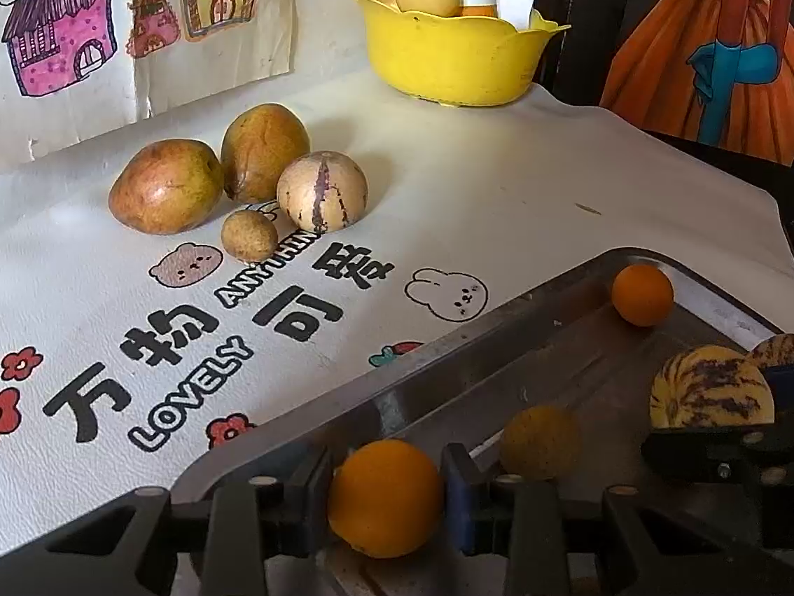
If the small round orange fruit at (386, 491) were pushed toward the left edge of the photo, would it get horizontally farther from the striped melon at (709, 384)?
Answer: Yes
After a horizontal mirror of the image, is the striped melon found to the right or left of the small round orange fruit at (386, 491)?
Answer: Left
